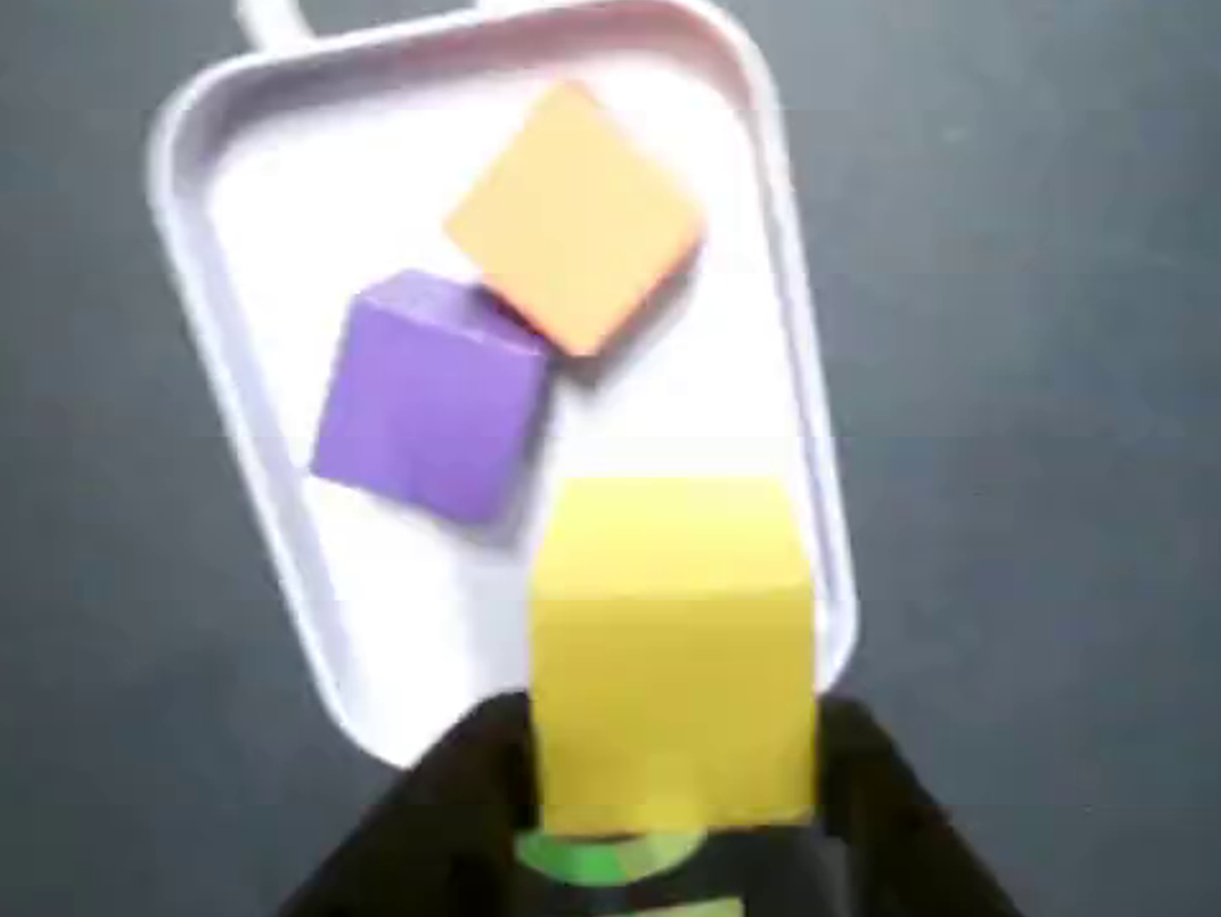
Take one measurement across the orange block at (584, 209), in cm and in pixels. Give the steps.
Physical size ≈ 2.6 cm
Edge pixels: (504, 297), (639, 151)
Size in the image = √((639 − 504)² + (297 − 151)²) = 199 px
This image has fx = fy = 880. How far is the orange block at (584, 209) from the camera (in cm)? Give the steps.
Distance = focal length × physical size / size in the image = 880 × 2.6 / 199 = 11.5 cm
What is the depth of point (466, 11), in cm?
12.9
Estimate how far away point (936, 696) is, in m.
0.150
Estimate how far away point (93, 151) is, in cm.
13.3
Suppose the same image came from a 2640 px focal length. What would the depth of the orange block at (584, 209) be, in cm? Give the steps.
Distance = focal length × physical size / size in the image = 2640 × 2.6 / 199 = 34.5 cm
